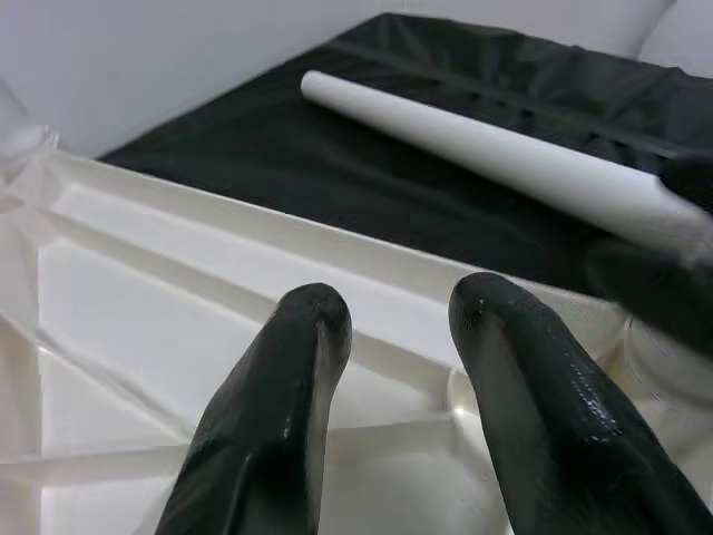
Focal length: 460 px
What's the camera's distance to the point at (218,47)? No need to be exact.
Looks like 43 cm.
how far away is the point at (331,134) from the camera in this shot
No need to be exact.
About 37 cm.
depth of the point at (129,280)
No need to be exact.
Maybe 26 cm.
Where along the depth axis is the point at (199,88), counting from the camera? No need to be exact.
43 cm.
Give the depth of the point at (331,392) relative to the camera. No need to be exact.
Its depth is about 8 cm.
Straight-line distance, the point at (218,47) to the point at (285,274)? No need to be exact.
My estimate is 30 cm.
